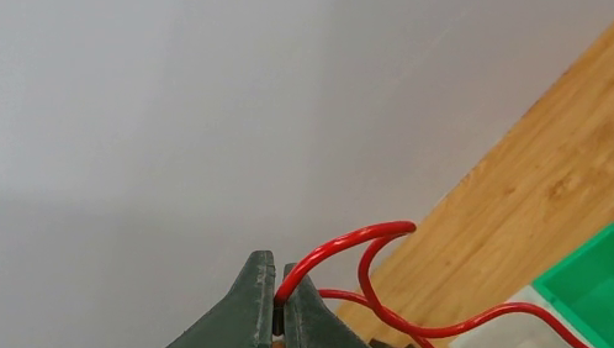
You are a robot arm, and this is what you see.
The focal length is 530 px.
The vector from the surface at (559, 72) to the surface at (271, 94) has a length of 54.0 cm.
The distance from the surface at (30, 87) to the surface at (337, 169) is 41.5 cm.
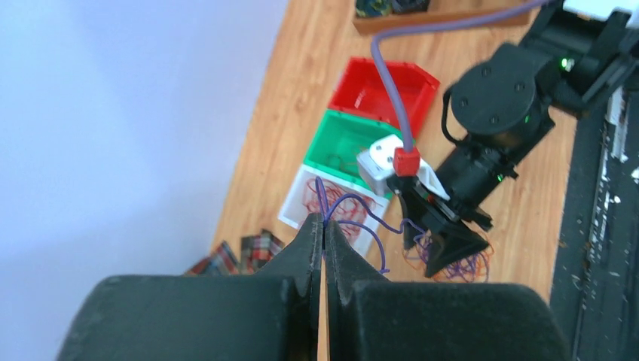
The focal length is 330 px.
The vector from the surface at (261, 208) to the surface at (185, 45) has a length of 39.4 cm.
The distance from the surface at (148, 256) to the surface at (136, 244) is 4.0 cm.
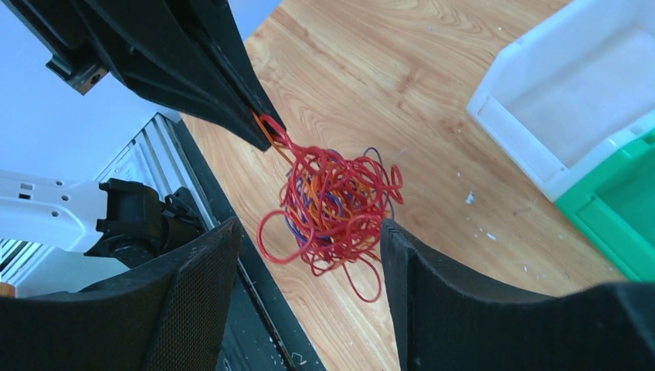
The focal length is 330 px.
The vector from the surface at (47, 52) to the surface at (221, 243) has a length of 57.7 cm.
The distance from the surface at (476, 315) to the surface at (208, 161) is 52.4 cm.
